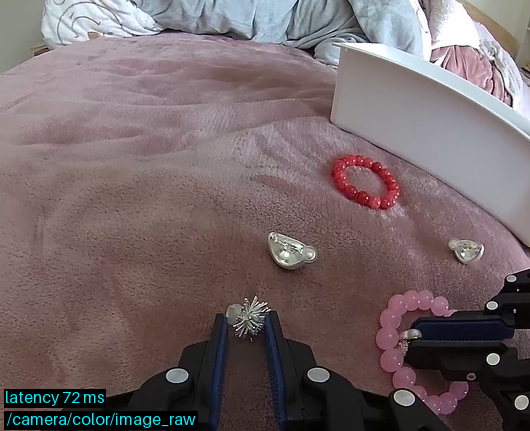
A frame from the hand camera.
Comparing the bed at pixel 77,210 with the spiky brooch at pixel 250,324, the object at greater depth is the bed.
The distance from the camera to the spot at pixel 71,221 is 0.143 metres.
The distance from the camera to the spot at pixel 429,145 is 0.249 metres.
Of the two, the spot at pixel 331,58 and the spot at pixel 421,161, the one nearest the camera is the spot at pixel 421,161.
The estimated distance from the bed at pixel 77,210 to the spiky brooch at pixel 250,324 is 0.127 metres.
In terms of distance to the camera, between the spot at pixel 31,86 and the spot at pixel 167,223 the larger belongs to the spot at pixel 31,86.
